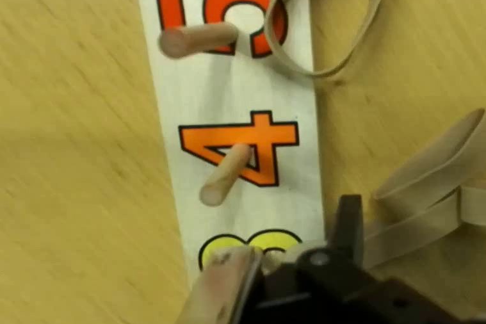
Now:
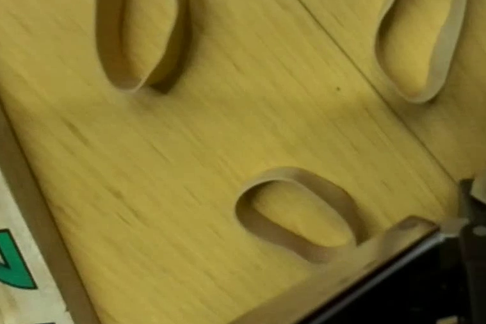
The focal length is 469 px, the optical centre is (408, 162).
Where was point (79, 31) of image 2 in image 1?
[416, 163]
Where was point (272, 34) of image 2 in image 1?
out of view
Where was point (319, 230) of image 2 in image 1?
out of view
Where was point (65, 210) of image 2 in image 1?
hidden
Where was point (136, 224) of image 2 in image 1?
hidden
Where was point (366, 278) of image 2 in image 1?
on the gripper
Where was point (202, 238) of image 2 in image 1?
out of view
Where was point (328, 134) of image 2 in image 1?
out of view
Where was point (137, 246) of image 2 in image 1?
out of view
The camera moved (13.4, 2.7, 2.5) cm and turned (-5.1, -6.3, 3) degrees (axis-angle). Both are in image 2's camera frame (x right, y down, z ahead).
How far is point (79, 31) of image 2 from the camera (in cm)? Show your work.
Same point in image 1: (416, 163)
Lens distortion: small
Without the rotation = (416, 163) rotated by (5.1, 6.3, -3) degrees = (467, 119)
Shift in x = 467 - 79 = 388 px
Pixels from centre = 467 - 408 = 59 px
Depth = (focal length * move right - pixels from centre * move ahead) / shift = (469 * 13.4 - 59 * 2.5) / 388 = (6284.6 - 147.5) / 388 = 6137.1 / 388 = 15.8 cm
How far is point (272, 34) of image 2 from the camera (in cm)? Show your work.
Same point in image 1: out of view, so can't triangulate
Estimated depth ~ 16.0 cm
